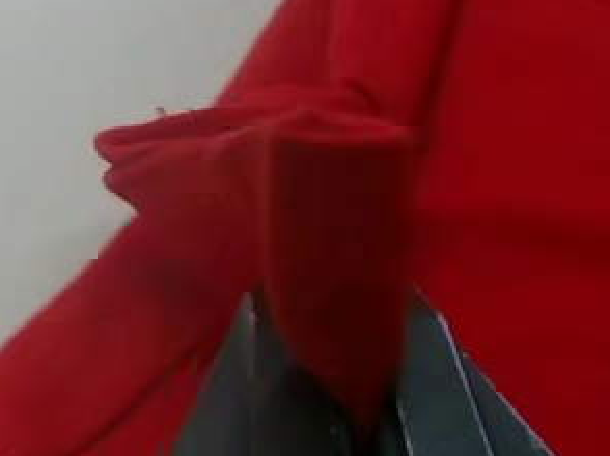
At what distance from the camera does the red fabric located at (337, 245) appear (m)? 0.065
Depth of pixel (509, 185) from the viewer (m)? 0.169
Distance of pixel (386, 249) from the lens (m)? 0.065
Work out how far pixel (426, 343) is from the camera's viewpoint. Report lengths in m. 0.073
How far apart are pixel (509, 185) and the red fabric located at (337, 245) in real space, point to point (m)? 0.111
Distance, pixel (426, 343) to pixel (459, 21) (m)? 0.161
How far away does pixel (264, 382) sit from the point where this was shot (m)? 0.067
